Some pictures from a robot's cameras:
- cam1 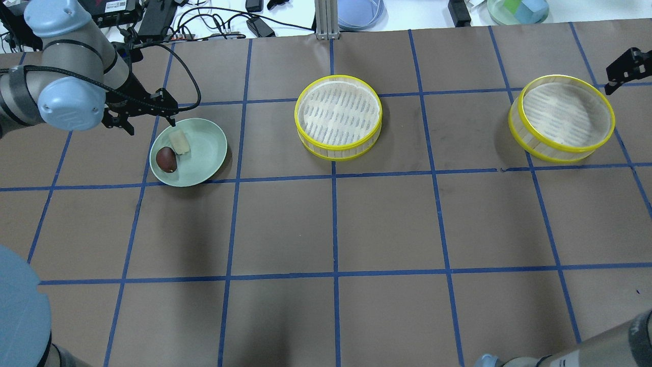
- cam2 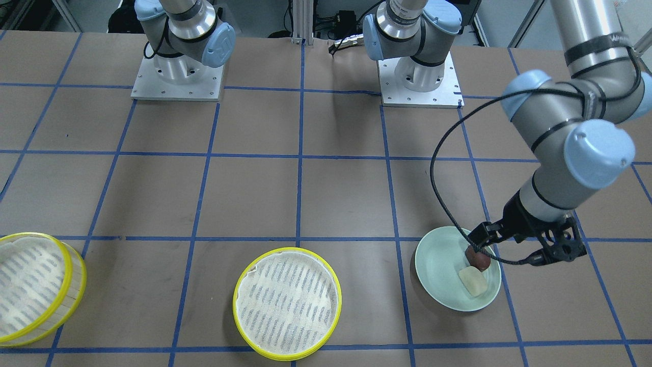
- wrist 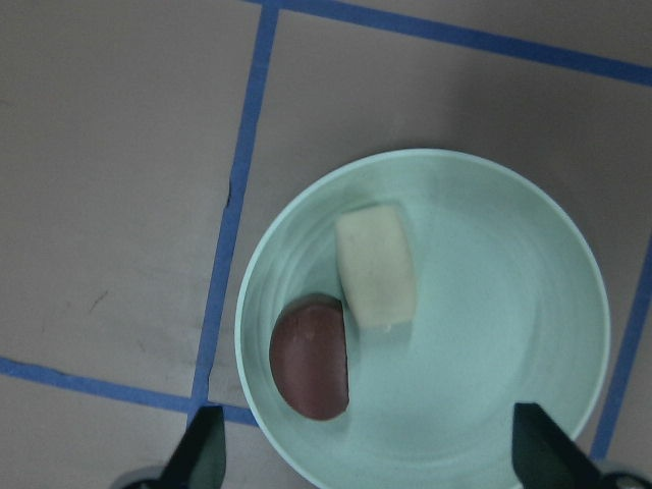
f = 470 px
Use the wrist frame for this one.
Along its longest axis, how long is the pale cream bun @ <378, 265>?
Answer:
68 mm
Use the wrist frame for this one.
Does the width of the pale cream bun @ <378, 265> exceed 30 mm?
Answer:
yes
